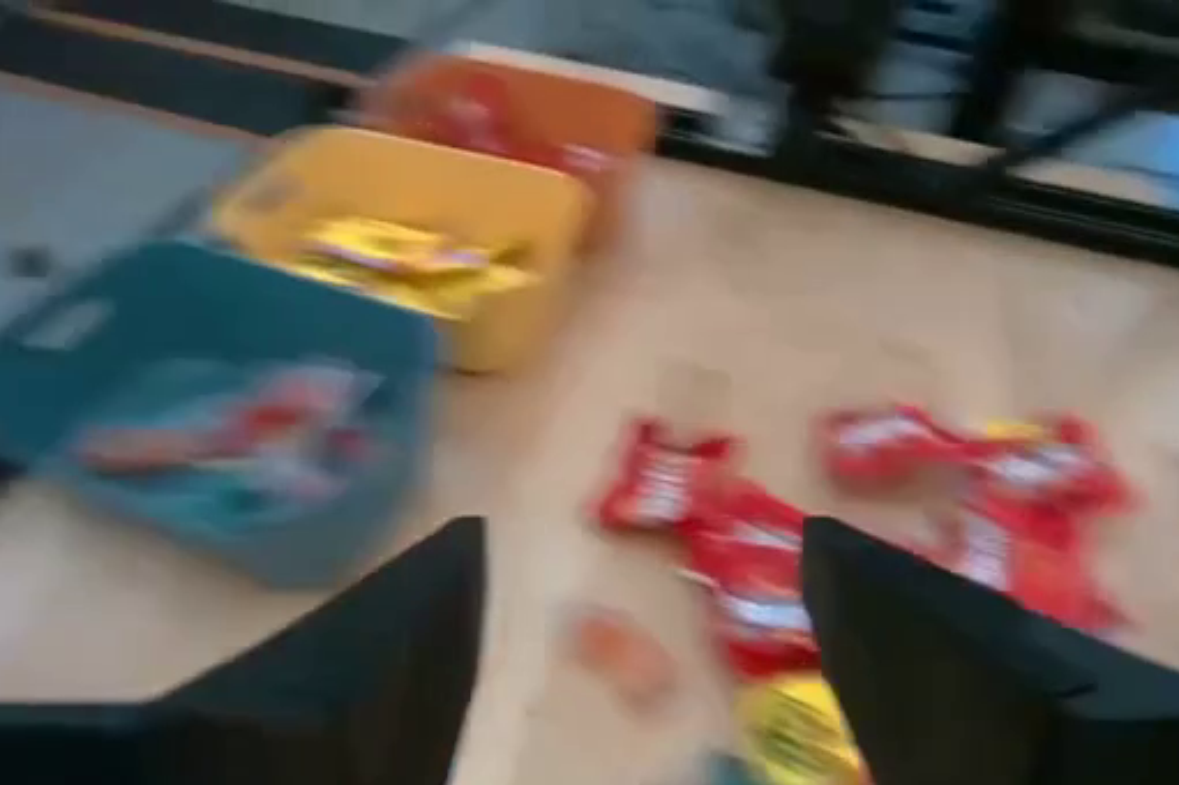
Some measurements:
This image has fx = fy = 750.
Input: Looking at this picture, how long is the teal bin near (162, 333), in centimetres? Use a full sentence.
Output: The length of the teal bin near (162, 333) is about 21.1 cm.
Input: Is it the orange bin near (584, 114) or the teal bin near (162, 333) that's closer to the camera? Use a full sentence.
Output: Of the teal bin near (162, 333) and the orange bin near (584, 114), the one nearer the lens is the teal bin.
